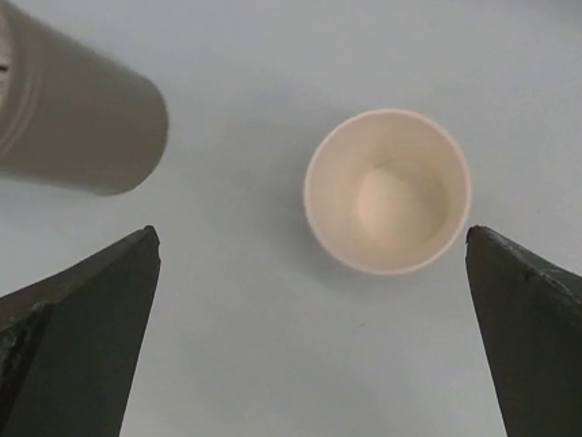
**For the grey holder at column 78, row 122, what's the left/right correction for the gripper?**
145 millimetres to the left

**How far forward of the tool tip is the cup at column 388, row 183, along the tool axis?**
about 150 millimetres

**What direction, left or right, puts the gripper in line with the cup at column 388, row 183?**
right

**What forward advance puts the fingertips level with the grey holder?**
about 152 millimetres

